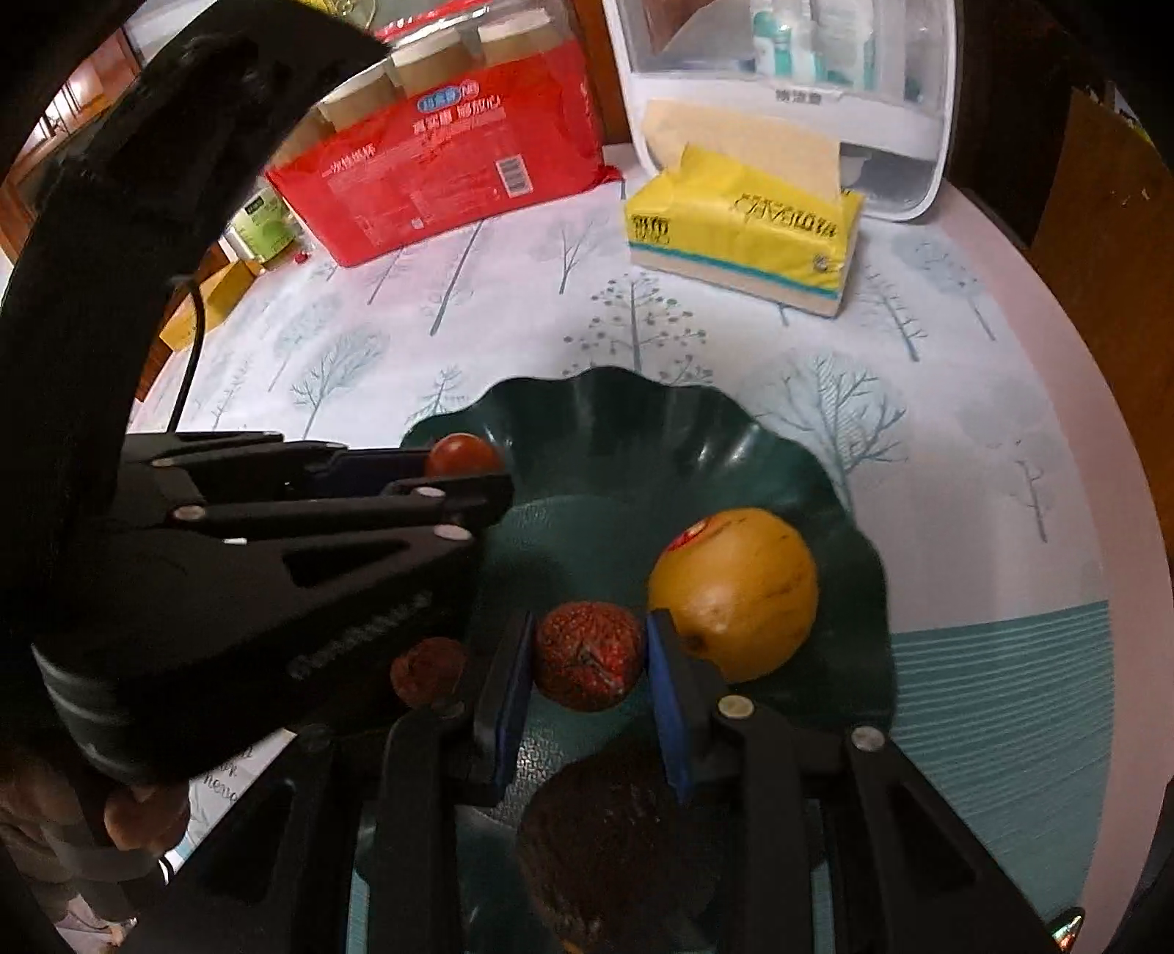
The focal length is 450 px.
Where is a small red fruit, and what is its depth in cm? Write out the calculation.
Location: (458, 455)
Edge pixels: (428, 454), (500, 454)
Apparent span = 500 - 428 = 72 px
Physical span: about 2.6 cm
Depth = focal length * physical span / apparent span = 450 * 2.6 / 72 = 16.2 cm
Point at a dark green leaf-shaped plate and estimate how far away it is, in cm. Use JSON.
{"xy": [617, 459], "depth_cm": 18.6}
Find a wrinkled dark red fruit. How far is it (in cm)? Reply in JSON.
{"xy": [588, 650], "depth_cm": 10.4}
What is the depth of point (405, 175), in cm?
27.4
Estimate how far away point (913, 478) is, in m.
0.164
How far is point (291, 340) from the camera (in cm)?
32.7
